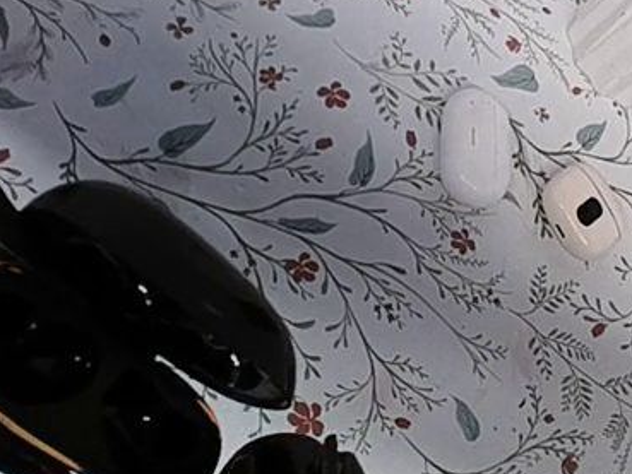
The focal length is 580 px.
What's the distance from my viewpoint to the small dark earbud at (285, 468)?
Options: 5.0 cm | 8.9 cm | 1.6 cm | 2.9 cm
8.9 cm
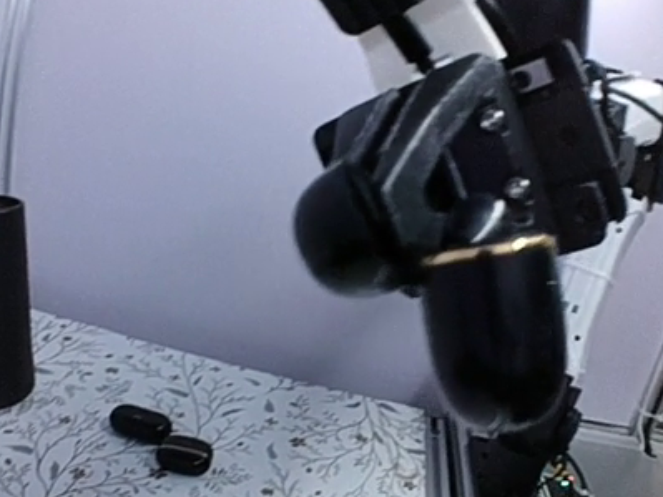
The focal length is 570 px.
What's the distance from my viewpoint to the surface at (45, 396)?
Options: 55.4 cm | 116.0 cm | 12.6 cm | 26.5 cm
55.4 cm
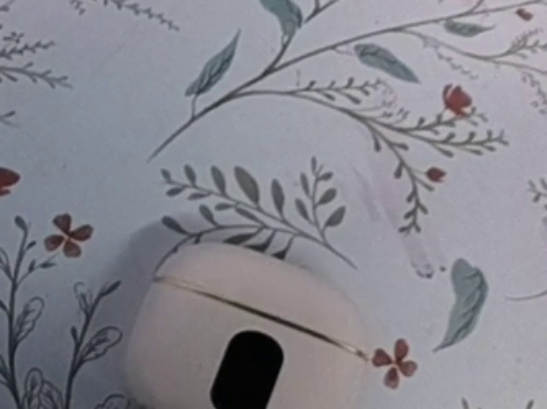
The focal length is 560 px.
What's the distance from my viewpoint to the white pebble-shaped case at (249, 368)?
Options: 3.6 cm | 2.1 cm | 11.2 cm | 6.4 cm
11.2 cm
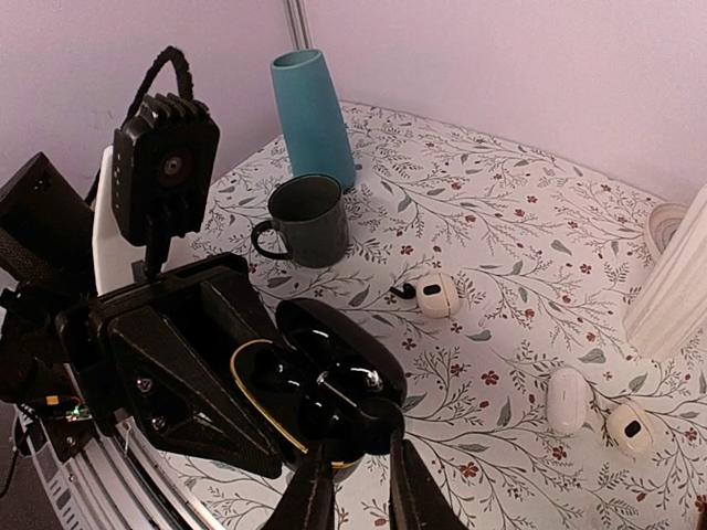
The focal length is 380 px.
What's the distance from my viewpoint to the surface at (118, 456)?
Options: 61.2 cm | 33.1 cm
33.1 cm
